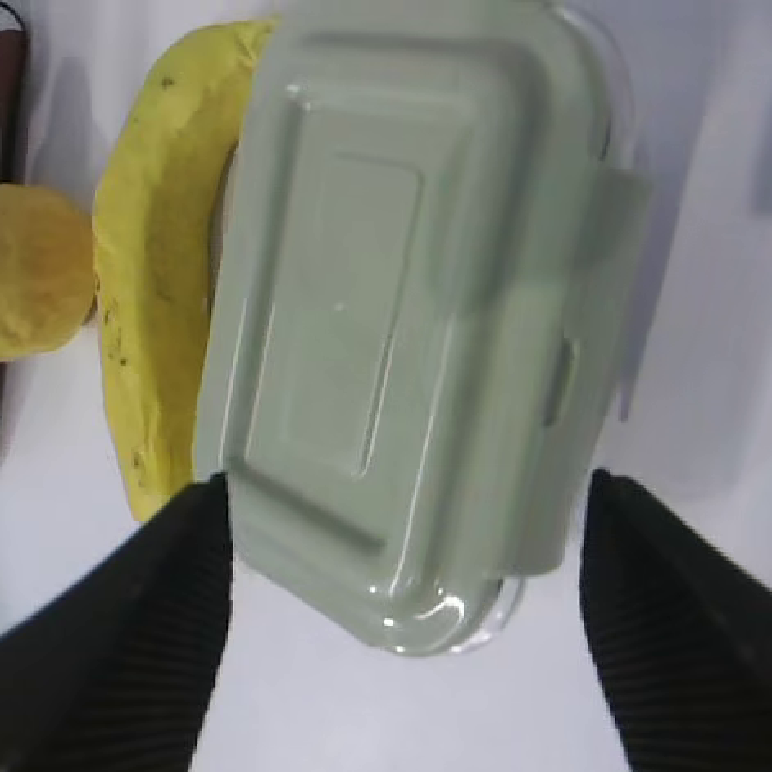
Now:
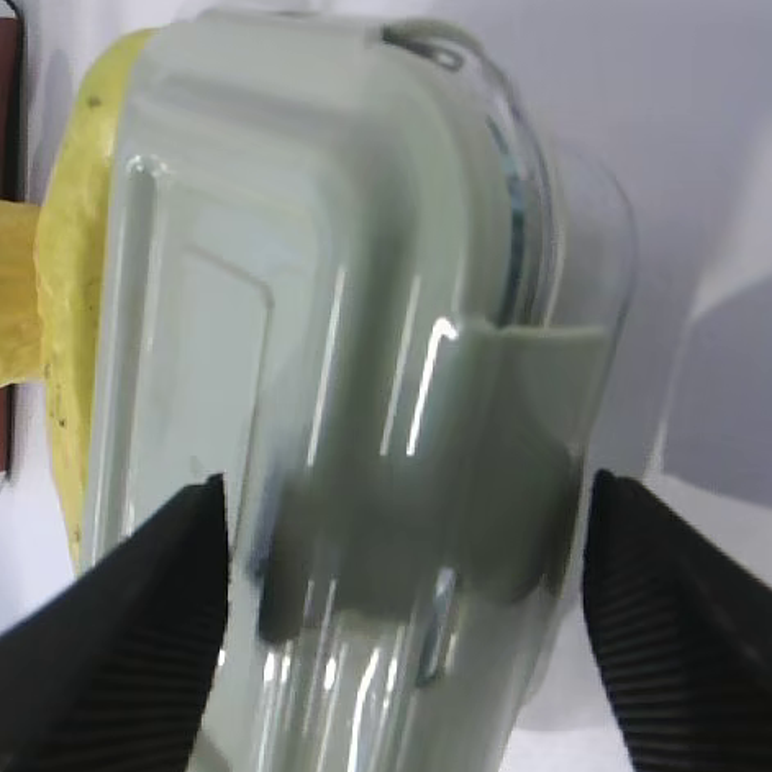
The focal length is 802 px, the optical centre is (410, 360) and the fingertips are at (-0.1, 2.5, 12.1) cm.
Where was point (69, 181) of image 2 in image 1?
[135, 149]
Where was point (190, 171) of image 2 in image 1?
[342, 89]
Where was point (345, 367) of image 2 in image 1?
[497, 209]
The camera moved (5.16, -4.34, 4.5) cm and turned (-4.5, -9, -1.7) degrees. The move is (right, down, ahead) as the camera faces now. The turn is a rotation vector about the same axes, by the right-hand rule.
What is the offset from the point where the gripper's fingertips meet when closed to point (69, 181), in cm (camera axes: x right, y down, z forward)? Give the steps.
In image 1: (135, 149)
Lens distortion: small
With the camera's turn undone = (135, 149) rotated by (4.5, 9, 1.7) degrees = (272, 84)
Shift in x = 272 - 69 = 203 px
Pixels from centre = 272 - 410 = -138 px
Depth = (focal length * move right - pixels from centre * move ahead) / shift = (802 * 5.16 - (-138) * 4.5) / 203 = (4138.32 - (-621)) / 203 = 4759.32 / 203 = 23.4 cm
Right of the camera ~ -9.8 cm
Down from the camera ~ -5.2 cm
From the fingertips = (right, down, depth) - fingertips = (-9.8, -5.2, 23.4) - (-0.1, 2.5, 12.1) = (-9.7, -7.7, 11.3) cm
If I closed now, would that point be between the fingertips? no
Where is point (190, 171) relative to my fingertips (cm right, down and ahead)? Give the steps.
In image 1: (342, 89)
Lens distortion: small
With the camera's turn undone = (342, 89) rotated by (4.5, 9, 1.7) degrees = (477, 17)
Shift in x = 477 - 190 = 287 px
Pixels from centre = 477 - 410 = 67 px
Depth = (focal length * move right - pixels from centre * move ahead) / shift = (802 * 5.16 - 67 * 4.5) / 287 = (4138.32 - 301.5) / 287 = 3836.82 / 287 = 13.4 cm
Right of the camera = (x - centre x) * depth / focal length = (190 - 410) * 13.4 / 802 = -3.7 cm
Down from the camera = (y - centre y) * depth / focal length = (171 - 360) * 13.4 / 802 = -3.2 cm
From the fingertips = (right, down, depth) - fingertips = (-3.7, -3.2, 13.4) - (-0.1, 2.5, 12.1) = (-3.6, -5.7, 1.3) cm
If I closed now, would that point be between the fingertips? no
